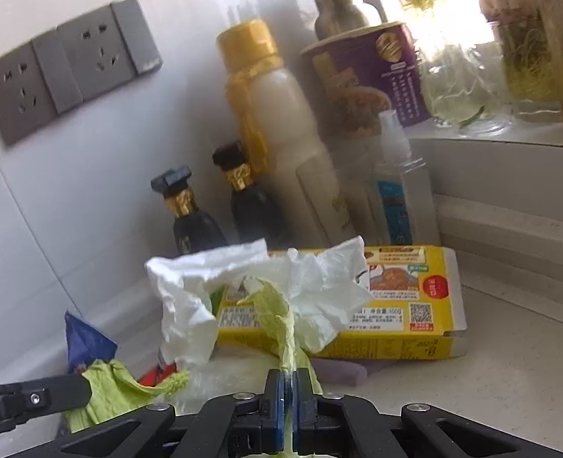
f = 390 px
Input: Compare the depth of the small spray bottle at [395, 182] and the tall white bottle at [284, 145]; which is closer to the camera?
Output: the small spray bottle
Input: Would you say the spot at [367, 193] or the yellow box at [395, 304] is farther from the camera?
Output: the spot at [367, 193]
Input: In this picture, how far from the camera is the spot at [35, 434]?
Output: 30.2 cm
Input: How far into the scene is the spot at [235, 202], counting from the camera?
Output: 35.6 cm
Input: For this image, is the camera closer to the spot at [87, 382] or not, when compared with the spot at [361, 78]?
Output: yes
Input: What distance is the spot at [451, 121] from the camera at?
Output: 31.0 cm
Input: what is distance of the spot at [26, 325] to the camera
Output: 33.7 cm
